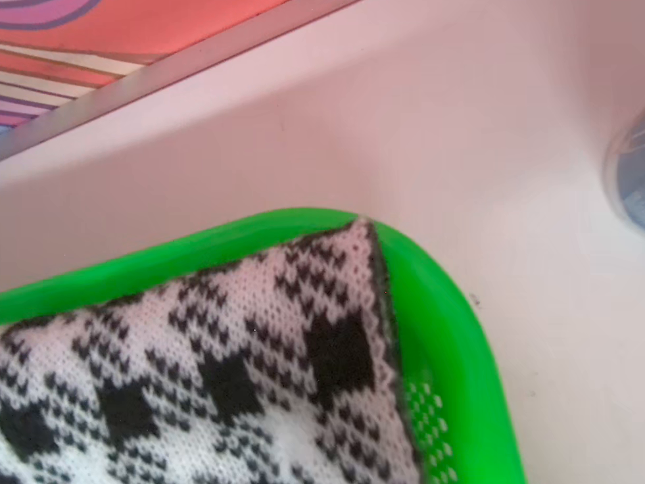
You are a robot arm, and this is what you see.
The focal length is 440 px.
Work out how much farther the spot at (599,287) lies from the camera than the spot at (132,368) does.
1) 3.8 inches 2) 2.0 inches 3) 1.1 inches 4) 0.6 inches
1
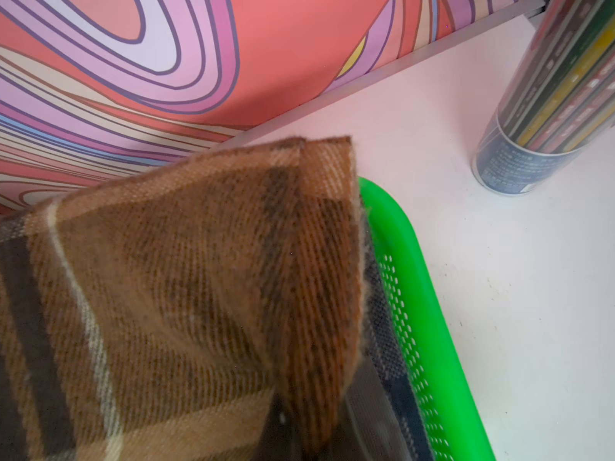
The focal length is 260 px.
Work out how much farther the spot at (415,39) lies from the camera than the spot at (474,282) does.
1) 2.4 inches 2) 4.0 inches 3) 1.5 inches 4) 0.9 inches
2
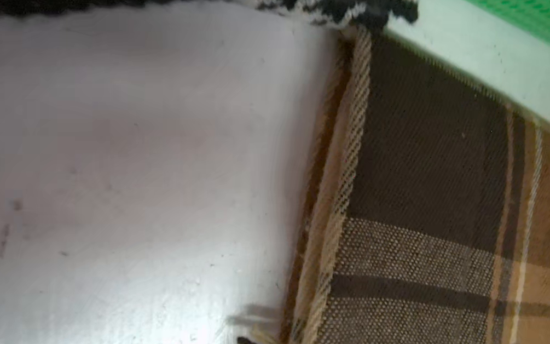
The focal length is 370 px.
Work out how much farther the spot at (533,167) lies from the camera than the spot at (289,109) does.
1) 2.8 inches 2) 10.8 inches 3) 5.5 inches 4) 1.4 inches
4
